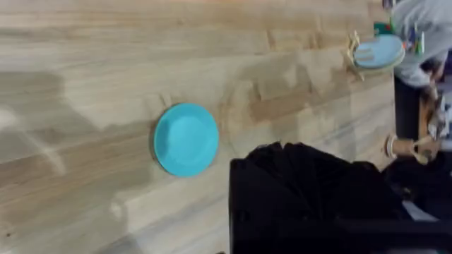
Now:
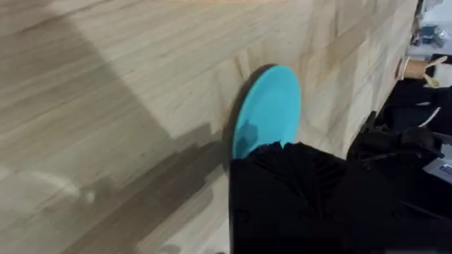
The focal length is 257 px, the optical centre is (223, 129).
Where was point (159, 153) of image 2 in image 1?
[107, 126]
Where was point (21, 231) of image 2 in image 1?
[41, 133]
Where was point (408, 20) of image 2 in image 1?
[383, 105]
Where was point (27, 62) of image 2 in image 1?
[61, 77]
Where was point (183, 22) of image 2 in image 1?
[126, 74]
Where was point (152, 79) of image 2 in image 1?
[108, 93]
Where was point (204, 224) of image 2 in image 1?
[134, 183]
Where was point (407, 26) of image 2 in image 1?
[383, 110]
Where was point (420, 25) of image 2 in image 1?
[444, 120]
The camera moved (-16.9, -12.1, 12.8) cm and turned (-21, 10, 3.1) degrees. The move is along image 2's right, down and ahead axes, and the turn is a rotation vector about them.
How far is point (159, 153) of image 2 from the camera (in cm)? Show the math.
Same point in image 1: (107, 126)
Lens distortion: small
Without the rotation = (107, 126) rotated by (21, -10, -3.1) degrees = (33, 30)
Disparity in x = 33 − 159 = -126 px
Pixels from centre = 33 − 223 = -190 px
Depth = (focal length × move right − pixels from centre × move ahead) ÷ disparity = (257 × (-16.9) − (-190) × 12.8) ÷ (-126) = (-4343.3 − (-2432)) ÷ (-126) = -1911.3 ÷ (-126) = 15.2 cm
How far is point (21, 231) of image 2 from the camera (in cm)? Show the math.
Same point in image 1: (41, 133)
Lens distortion: small
Without the rotation = (41, 133) rotated by (21, -10, -3.1) degrees = (-54, 41)
Disparity in y = 41 − 231 = -190 px
Pixels from centre = 41 − 129 = -88 px
Depth = (focal length × move down − pixels from centre × move ahead) ÷ disparity = (257 × (-12.1) − (-88) × 12.8) ÷ (-190) = (-3109.7 − (-1126.4)) ÷ (-190) = -1983.3 ÷ (-190) = 10.4 cm
